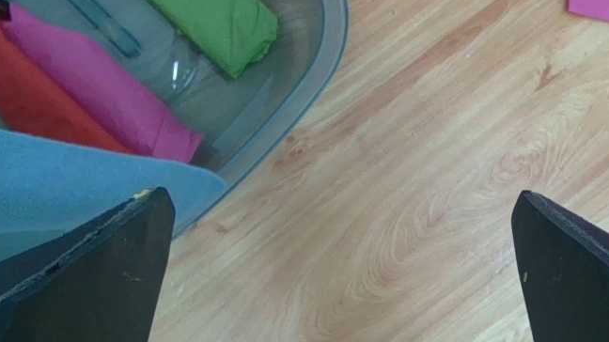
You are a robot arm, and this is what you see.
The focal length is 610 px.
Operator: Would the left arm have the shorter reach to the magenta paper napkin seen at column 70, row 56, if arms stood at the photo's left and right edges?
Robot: yes
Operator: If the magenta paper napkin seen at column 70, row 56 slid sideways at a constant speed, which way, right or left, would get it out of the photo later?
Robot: right
